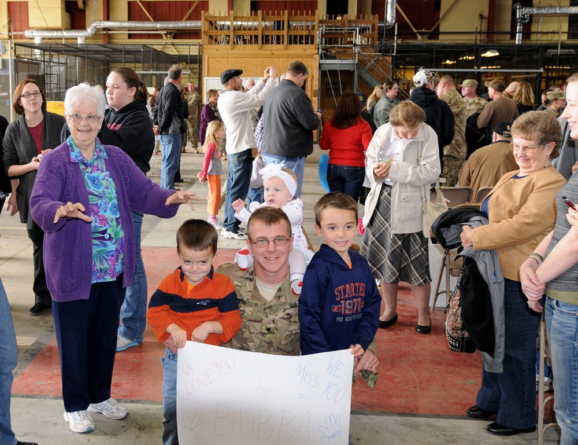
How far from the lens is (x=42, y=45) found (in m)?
20.5

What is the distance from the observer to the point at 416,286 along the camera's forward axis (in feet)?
14.4

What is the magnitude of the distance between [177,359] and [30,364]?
1781 millimetres

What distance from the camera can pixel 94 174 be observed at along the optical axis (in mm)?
2795

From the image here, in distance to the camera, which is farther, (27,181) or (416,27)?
(416,27)

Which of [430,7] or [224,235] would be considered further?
[430,7]

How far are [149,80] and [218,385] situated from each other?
747 inches

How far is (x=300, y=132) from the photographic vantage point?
6.45 meters

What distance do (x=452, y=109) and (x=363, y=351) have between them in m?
5.81

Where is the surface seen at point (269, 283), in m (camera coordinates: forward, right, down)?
(2.64, -0.09, 0.28)

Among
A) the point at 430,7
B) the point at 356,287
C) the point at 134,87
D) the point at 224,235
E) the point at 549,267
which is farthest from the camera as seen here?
the point at 430,7

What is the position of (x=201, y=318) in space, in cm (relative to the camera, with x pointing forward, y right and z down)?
(256, -39, 43)

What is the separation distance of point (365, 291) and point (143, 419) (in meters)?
1.45

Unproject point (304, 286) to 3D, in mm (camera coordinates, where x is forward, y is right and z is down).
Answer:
(2541, 68, 281)

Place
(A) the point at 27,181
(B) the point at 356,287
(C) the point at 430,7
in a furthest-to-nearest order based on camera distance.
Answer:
1. (C) the point at 430,7
2. (A) the point at 27,181
3. (B) the point at 356,287

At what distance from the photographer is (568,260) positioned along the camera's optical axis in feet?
6.95

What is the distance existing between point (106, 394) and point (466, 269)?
2.00 meters

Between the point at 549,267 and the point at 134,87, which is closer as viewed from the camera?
the point at 549,267

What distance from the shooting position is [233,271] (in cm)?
274

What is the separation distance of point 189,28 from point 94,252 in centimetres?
2411

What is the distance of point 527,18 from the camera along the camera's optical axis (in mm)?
22188

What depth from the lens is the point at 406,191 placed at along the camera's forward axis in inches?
167

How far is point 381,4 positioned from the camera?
83.8ft
